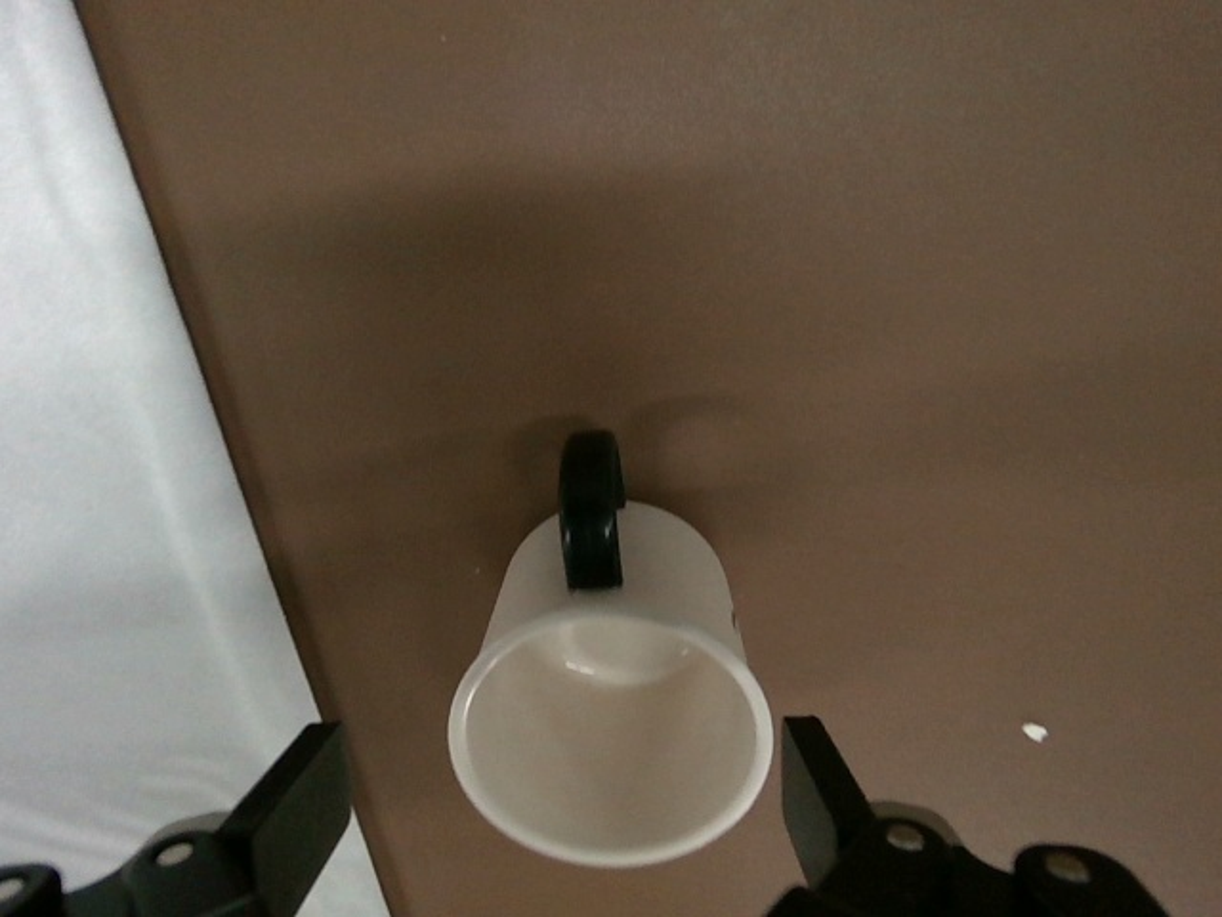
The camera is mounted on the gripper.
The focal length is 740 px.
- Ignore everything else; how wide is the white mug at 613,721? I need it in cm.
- The white mug at 613,721 measures 8.8 centimetres across.
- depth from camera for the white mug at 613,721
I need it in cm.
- Relative to the camera, the white mug at 613,721 sits at a depth of 28.6 centimetres.
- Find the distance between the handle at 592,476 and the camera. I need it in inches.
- The handle at 592,476 appears at a camera distance of 8.3 inches.
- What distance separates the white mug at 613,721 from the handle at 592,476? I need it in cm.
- The white mug at 613,721 and the handle at 592,476 sit about 12.3 centimetres from each other.
